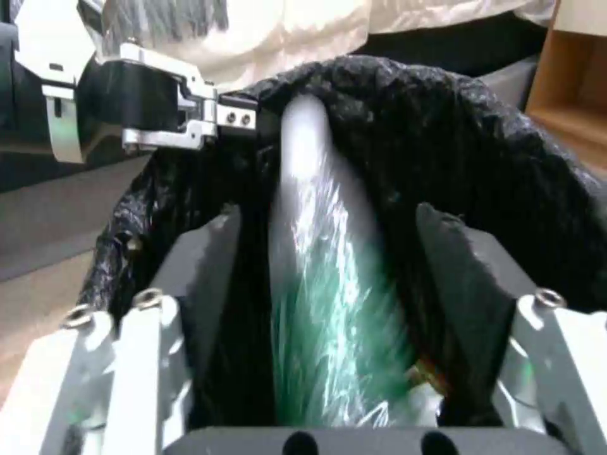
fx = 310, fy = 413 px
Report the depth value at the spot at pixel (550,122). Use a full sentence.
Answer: The range from the camera to the spot at pixel (550,122) is 105.2 centimeters.
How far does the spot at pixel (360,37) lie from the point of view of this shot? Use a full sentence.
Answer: The camera sees the spot at pixel (360,37) at a depth of 72.2 centimeters.
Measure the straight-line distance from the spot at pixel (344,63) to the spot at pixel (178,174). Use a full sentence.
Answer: The estimated distance from the spot at pixel (178,174) to the spot at pixel (344,63) is 13.5 centimeters.
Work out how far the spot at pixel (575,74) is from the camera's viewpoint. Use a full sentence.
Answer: The depth of the spot at pixel (575,74) is 113.9 centimeters.
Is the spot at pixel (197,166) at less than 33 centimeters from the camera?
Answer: Yes
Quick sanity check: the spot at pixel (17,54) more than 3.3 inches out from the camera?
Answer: Yes
